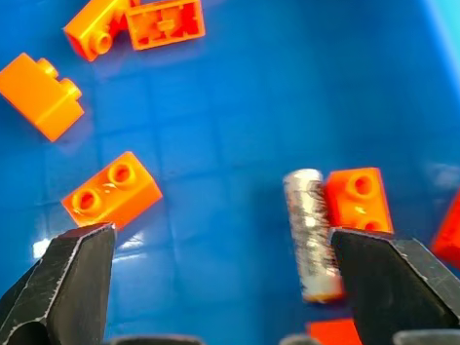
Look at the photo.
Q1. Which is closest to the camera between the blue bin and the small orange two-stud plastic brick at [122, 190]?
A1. The nearer one is the small orange two-stud plastic brick.

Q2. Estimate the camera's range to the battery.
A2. Close to 12.4 cm.

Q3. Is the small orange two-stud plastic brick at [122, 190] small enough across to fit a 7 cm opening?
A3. Yes.

